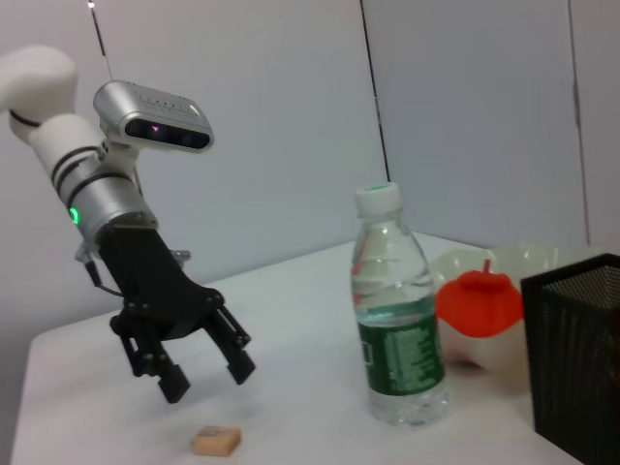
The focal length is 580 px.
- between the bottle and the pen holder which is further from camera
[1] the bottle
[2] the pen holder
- 1
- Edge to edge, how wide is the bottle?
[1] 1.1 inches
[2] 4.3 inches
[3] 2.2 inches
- 3
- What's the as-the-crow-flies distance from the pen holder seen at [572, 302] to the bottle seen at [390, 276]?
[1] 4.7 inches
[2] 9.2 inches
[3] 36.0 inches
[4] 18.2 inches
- 1
